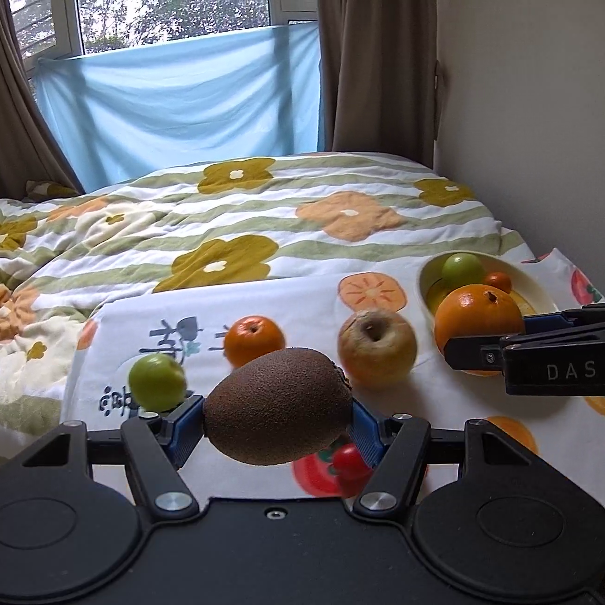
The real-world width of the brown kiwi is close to 59 millimetres.
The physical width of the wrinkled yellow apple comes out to 70 millimetres.
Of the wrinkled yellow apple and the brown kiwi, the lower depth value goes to the brown kiwi.
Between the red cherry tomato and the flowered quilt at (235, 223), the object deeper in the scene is the flowered quilt.
